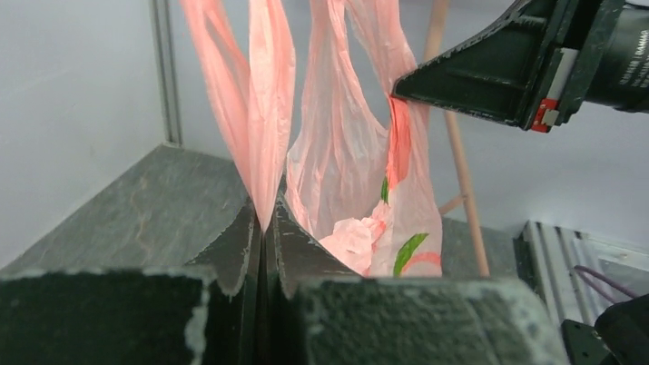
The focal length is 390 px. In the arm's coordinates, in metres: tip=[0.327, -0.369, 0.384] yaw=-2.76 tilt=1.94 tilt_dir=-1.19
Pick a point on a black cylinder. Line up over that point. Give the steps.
Black cylinder: at (618, 90)
Spot straight below the gripper: (265, 198)
Gap right in the picture ≈ 0.200 m
Gap up in the picture ≈ 0.089 m
Picture right, in the arm's axes = (cos(yaw), sin(yaw)) = (cos(-2.76), sin(-2.76)) = (-0.928, -0.372)
Picture up, in the arm's axes = (-sin(yaw), cos(yaw)) = (0.372, -0.928)
Move = gap right × picture right + gap up × picture up = 0.200 × (-0.928, -0.372) + 0.089 × (0.372, -0.928) = (-0.152, -0.157) m
New position = tip + move = (0.327, -0.369) + (-0.152, -0.157) = (0.175, -0.526) m
Length of the move = √((-0.152)² + (-0.157)²) = 0.219 m
Already lined up (within 0.02 m)? 0.219 ≥ 0.02, so no
